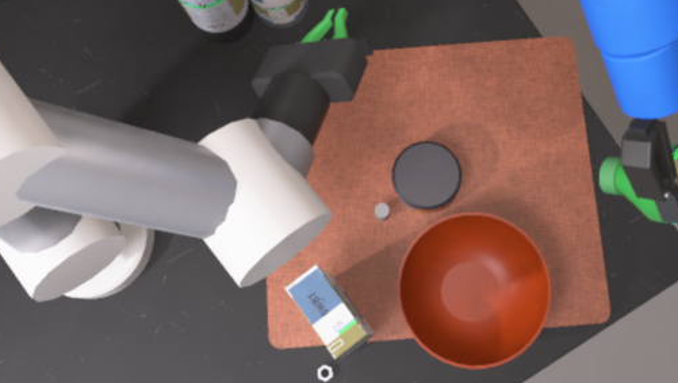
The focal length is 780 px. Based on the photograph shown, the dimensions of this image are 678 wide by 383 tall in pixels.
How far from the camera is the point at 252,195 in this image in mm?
700

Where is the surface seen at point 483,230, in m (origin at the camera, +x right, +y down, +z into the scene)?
(0.171, 0.047, 0.920)

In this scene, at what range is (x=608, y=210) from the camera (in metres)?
0.94

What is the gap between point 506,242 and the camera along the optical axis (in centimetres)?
91.7

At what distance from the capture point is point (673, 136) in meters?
1.89

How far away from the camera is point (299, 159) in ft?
2.48

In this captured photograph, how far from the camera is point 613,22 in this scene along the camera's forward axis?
46.3 cm

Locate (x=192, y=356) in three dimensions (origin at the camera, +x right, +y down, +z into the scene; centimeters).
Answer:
(-17.1, 19.4, 96.1)

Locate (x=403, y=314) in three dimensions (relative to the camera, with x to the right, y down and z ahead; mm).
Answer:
(73, 137, 880)

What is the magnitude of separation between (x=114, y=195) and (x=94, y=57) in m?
0.45

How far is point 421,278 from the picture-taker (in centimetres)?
93.1

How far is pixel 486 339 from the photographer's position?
35.98 inches

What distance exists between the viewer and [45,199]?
2.094 feet
